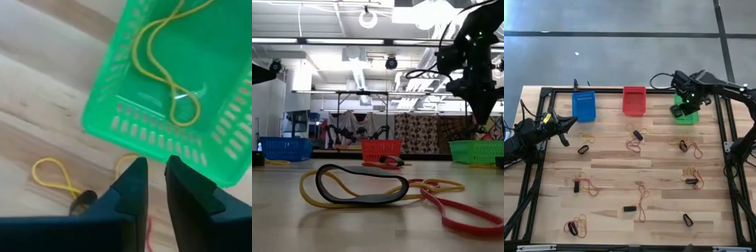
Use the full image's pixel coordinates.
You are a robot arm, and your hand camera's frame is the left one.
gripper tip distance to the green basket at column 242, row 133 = 8.8 cm
